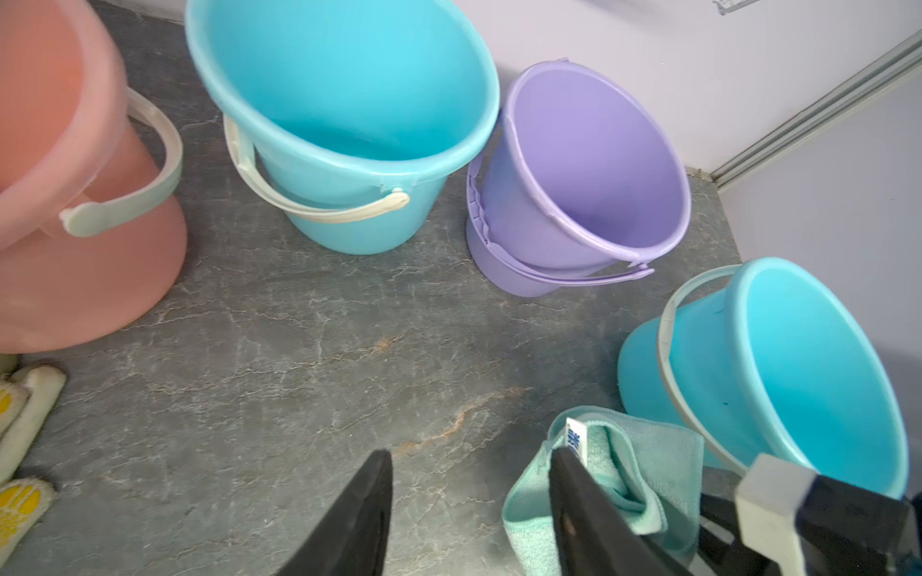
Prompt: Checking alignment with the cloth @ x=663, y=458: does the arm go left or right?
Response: right

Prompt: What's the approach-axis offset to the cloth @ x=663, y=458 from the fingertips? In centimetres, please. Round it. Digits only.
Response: 9

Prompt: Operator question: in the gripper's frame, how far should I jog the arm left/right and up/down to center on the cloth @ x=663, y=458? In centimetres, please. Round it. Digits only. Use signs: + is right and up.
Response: 14, -12

